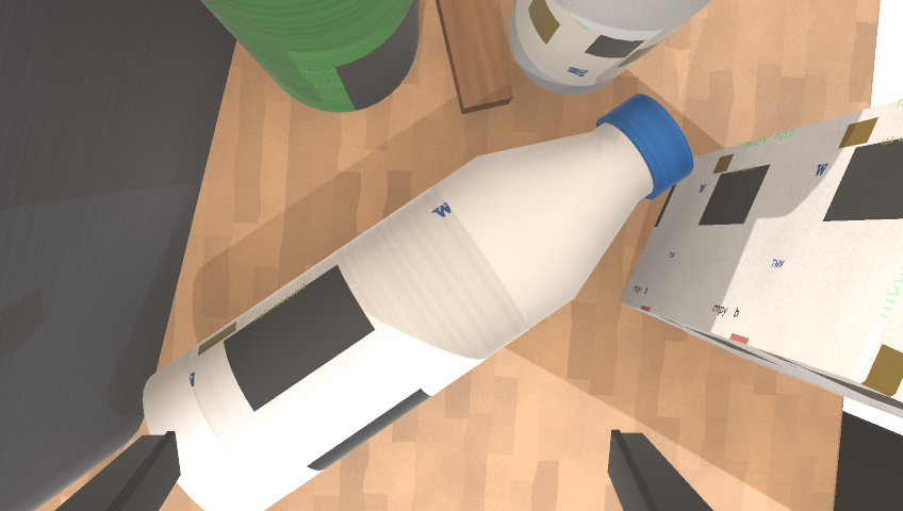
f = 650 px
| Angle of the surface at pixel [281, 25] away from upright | 0 degrees |
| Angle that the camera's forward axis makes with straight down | 4 degrees |
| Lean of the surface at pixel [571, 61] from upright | 0 degrees |
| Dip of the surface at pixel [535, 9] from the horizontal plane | 90 degrees |
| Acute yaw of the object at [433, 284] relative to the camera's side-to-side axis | 34 degrees |
